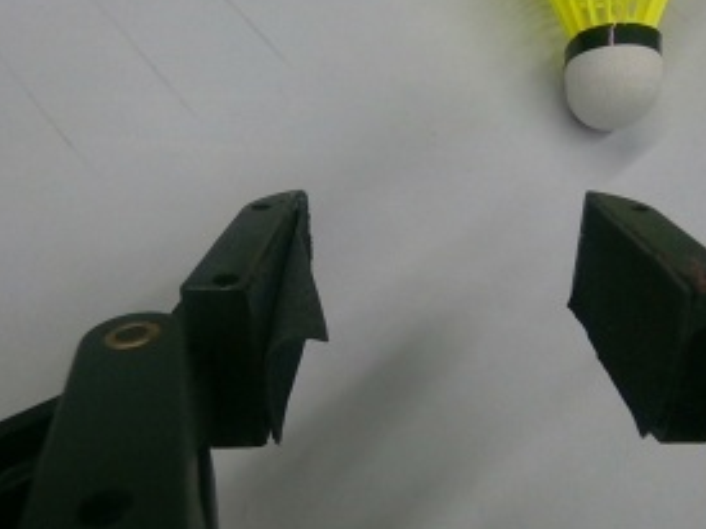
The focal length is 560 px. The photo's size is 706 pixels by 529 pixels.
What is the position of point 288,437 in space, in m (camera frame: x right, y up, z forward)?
(-0.015, -0.040, 0.132)

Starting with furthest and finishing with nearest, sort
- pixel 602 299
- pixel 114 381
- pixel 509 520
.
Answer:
pixel 509 520
pixel 602 299
pixel 114 381

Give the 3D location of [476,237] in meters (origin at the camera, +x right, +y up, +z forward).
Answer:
(0.034, 0.007, 0.151)

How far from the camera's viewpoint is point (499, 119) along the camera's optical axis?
0.539ft

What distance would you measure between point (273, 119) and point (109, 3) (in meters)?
0.06

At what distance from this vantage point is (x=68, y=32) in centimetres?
16.9

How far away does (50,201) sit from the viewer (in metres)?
0.15

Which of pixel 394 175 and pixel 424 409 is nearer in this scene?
pixel 424 409

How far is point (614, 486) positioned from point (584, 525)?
0.48 inches

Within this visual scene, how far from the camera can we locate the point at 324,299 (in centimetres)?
14.4

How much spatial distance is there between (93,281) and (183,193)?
0.03 metres

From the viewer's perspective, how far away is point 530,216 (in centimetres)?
15.3

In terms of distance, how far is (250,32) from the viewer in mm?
172

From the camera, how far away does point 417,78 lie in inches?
6.63

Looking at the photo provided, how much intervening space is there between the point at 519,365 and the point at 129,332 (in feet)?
0.32

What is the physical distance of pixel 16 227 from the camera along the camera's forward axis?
0.15 metres

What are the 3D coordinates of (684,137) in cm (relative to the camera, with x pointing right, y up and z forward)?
(10.4, 4.0, 16.5)

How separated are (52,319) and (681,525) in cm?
15.9

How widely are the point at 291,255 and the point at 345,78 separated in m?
0.09

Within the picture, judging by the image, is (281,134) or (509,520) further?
(281,134)

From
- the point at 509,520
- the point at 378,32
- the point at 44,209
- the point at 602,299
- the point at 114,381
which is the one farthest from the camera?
the point at 378,32

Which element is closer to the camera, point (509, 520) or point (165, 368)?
point (165, 368)

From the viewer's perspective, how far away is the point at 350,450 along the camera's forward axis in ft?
0.43
